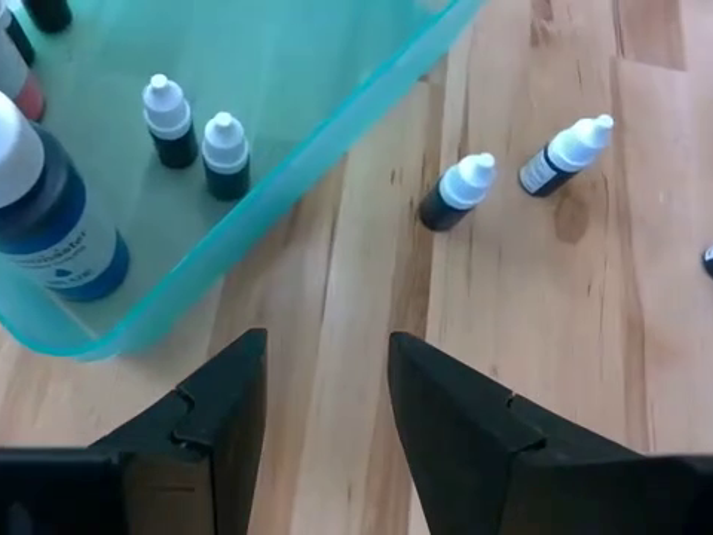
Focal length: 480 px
**What's the grasp width for the white cap @ x=225, y=149? Tell me briefly.**
I'd put it at 0.7 inches.

**Figure out the length of the white cap @ x=225, y=149. Tell me briefly.**
0.9 inches.

**Estimate the camera's range to the white cap @ x=225, y=149. Tell me briefly.**
Roughly 7.2 inches.

